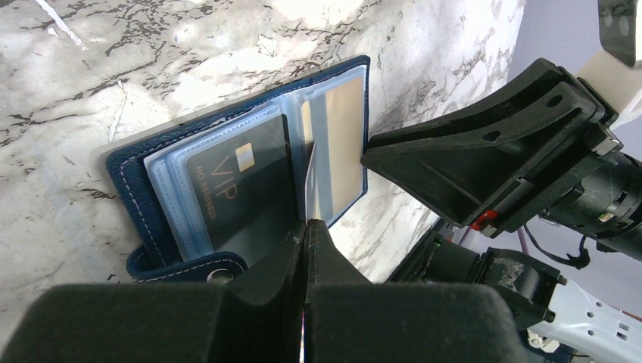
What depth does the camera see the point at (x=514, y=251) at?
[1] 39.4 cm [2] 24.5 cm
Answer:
[1]
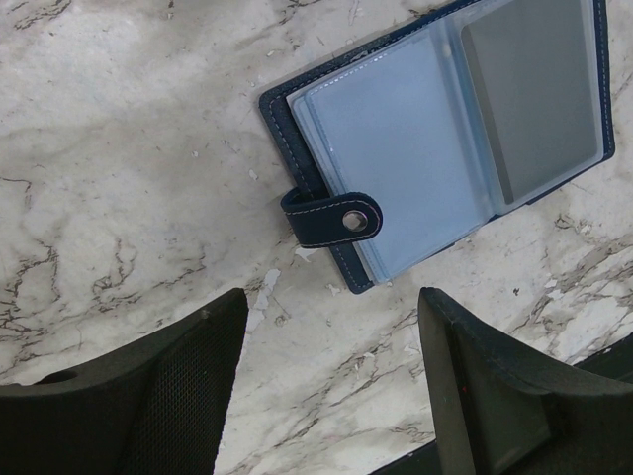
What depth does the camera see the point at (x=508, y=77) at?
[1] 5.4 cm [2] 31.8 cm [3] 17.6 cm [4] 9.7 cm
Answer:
[3]
